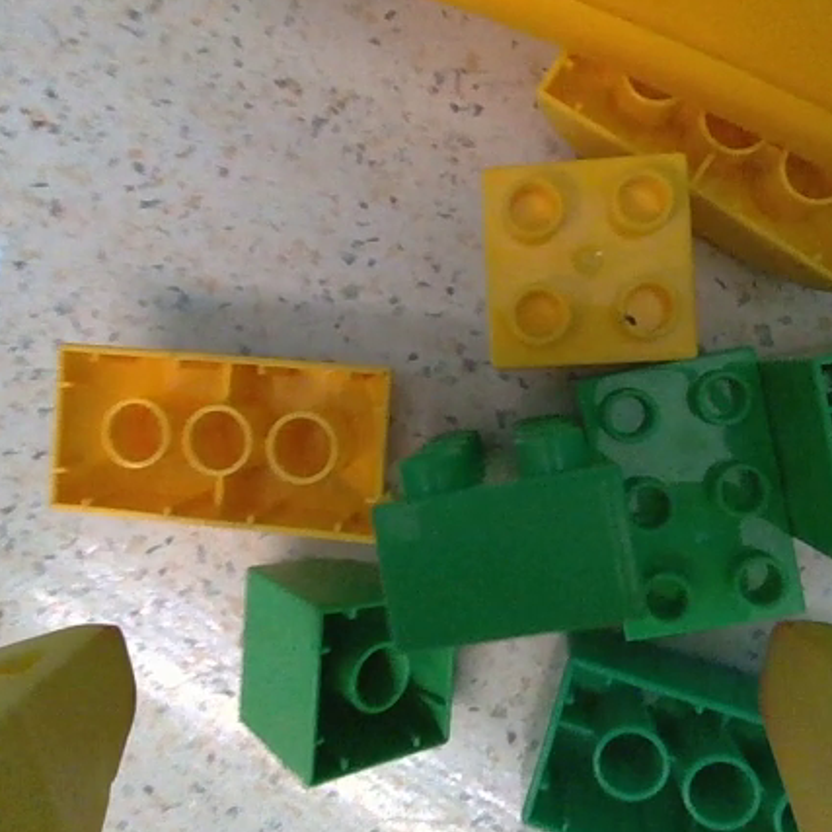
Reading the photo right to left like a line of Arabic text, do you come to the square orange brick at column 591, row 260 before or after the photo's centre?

Before.

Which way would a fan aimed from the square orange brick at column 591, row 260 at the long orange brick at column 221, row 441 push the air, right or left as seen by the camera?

Left.

